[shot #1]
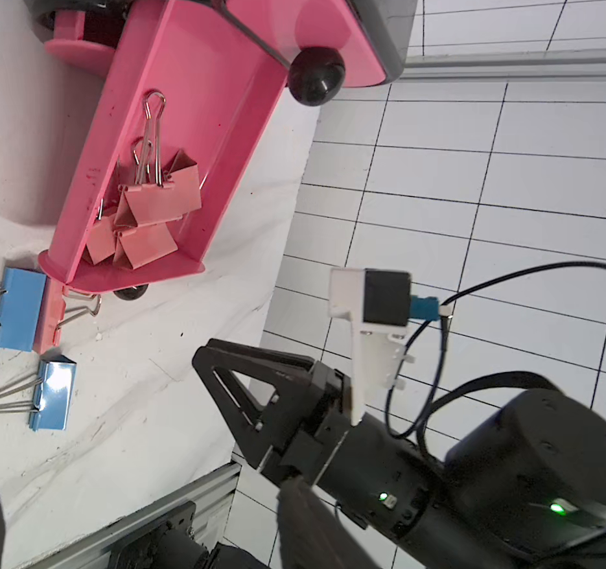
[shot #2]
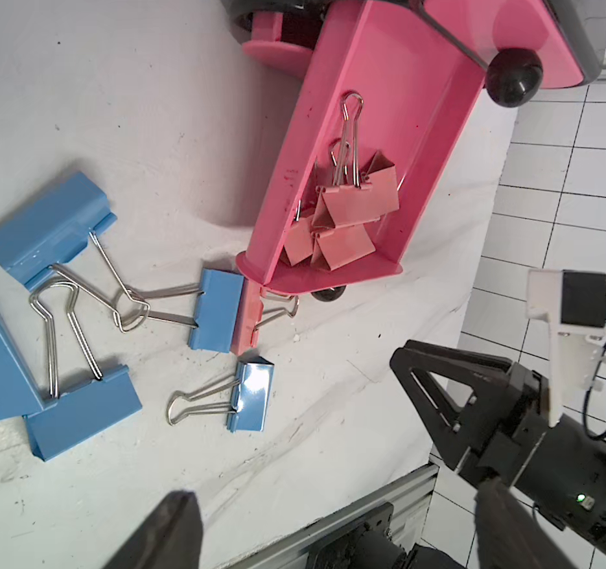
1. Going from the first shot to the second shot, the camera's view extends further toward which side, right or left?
Left
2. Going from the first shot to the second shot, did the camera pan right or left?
Left
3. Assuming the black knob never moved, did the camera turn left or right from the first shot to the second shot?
Left
